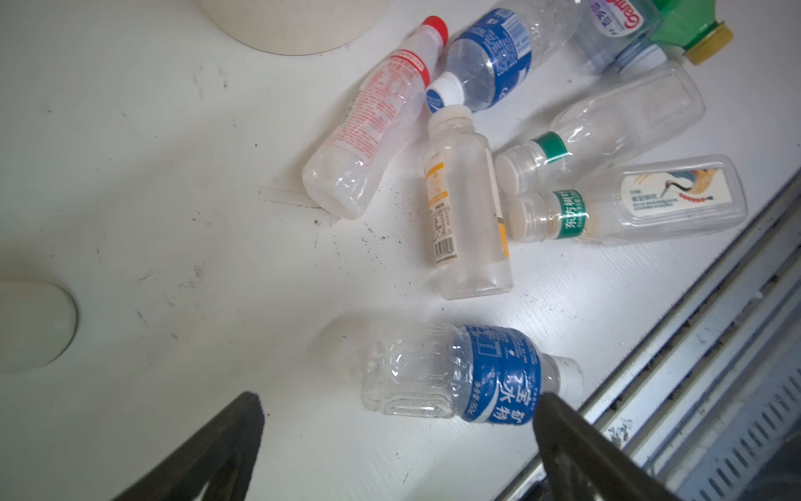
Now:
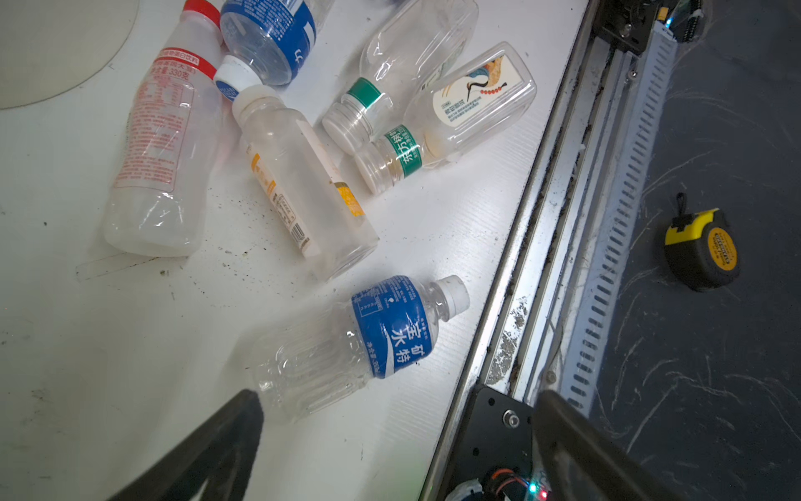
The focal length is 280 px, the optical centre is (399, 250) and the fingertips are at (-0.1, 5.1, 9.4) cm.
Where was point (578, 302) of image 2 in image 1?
[694, 464]
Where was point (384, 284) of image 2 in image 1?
[503, 332]
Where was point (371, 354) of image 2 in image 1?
[474, 394]
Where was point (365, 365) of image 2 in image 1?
[463, 400]
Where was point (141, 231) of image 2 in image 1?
[336, 186]
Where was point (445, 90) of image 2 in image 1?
[639, 178]
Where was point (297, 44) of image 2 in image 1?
[507, 83]
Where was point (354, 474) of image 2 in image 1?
[391, 490]
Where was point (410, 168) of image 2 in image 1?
[568, 233]
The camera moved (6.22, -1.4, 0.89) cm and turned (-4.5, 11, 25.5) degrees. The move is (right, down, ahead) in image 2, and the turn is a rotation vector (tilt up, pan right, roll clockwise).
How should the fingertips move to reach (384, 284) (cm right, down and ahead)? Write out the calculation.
In image 1: (503, 332)
Lens distortion: small
Corrected for the turn = (503, 332) rotated by (4.5, -11, -25.5) degrees = (464, 268)
Shift in x = 464 − 384 = 80 px
Pixels from centre = 464 − 399 = 65 px
Depth = (focal length × move right − pixels from centre × move ahead) / shift = (280 × 6.22 − 65 × 0.89) / 80 = (1741.6 − 57.85) / 80 = 1683.75 / 80 = 21.0 cm
Right of the camera ≈ -1.2 cm
Down from the camera ≈ 2.4 cm
Offset = (right, down, depth) − fingertips = (-1.2, 2.4, 21.0) − (-0.1, 5.1, 9.4) = (-1.1, -2.7, 11.6) cm
Between the fingers? no
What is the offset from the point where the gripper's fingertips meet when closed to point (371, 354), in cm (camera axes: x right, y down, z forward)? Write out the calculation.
In image 1: (474, 394)
Lens distortion: small
Corrected for the turn = (474, 394) rotated by (4.5, -11, -25.5) degrees = (464, 331)
Shift in x = 464 − 371 = 93 px
Pixels from centre = 464 − 399 = 65 px
Depth = (focal length × move right − pixels from centre × move ahead) / shift = (280 × 6.22 − 65 × 0.89) / 93 = (1741.6 − 57.85) / 93 = 1683.75 / 93 = 18.1 cm
Right of the camera ≈ -1.8 cm
Down from the camera ≈ 6.3 cm
Offset = (right, down, depth) − fingertips = (-1.8, 6.3, 18.1) − (-0.1, 5.1, 9.4) = (-1.7, 1.2, 8.7) cm
Between the fingers? no
